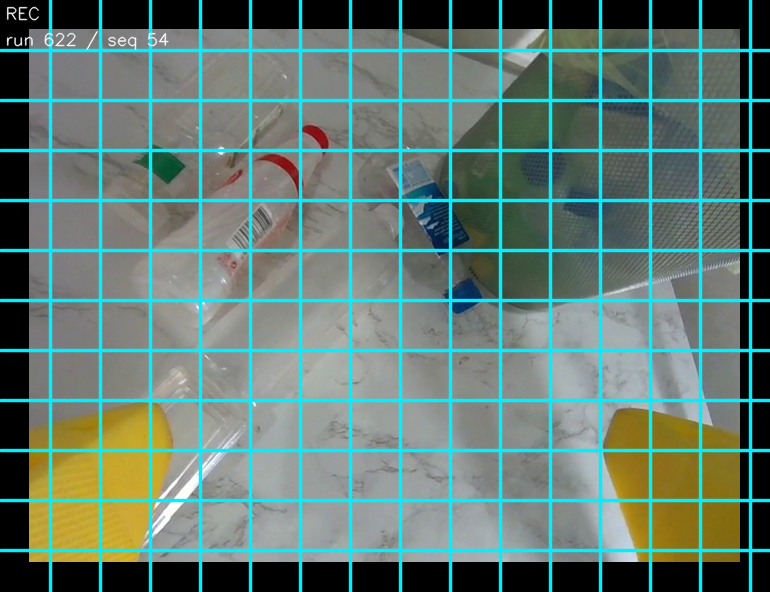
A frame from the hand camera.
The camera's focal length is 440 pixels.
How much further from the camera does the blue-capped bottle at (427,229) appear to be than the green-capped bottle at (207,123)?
approximately 6.9 centimeters
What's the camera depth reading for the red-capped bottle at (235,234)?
approximately 28.8 centimeters
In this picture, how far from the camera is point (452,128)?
approximately 50.9 centimeters
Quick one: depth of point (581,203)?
approximately 31.7 centimeters
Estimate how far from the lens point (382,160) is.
approximately 39.5 centimeters
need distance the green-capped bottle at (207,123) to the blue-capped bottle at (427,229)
approximately 19.0 centimeters
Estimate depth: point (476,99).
approximately 54.5 centimeters
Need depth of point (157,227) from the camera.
approximately 29.7 centimeters
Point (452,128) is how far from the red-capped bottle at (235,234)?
approximately 32.4 centimeters
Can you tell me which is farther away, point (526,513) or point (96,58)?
point (526,513)
